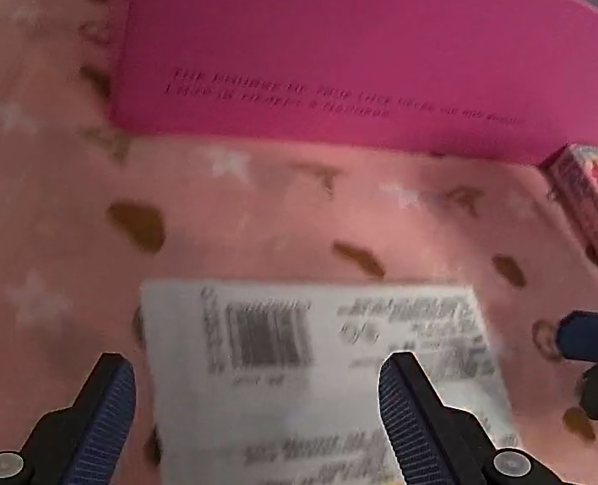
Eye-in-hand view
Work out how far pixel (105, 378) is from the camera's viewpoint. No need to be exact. 10 centimeters.
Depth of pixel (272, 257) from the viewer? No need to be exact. 17 centimeters.
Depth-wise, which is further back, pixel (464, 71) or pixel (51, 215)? Pixel (464, 71).
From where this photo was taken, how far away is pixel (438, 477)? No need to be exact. 8 centimeters.
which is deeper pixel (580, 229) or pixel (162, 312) Pixel (580, 229).
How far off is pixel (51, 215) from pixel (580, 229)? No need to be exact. 26 centimeters.
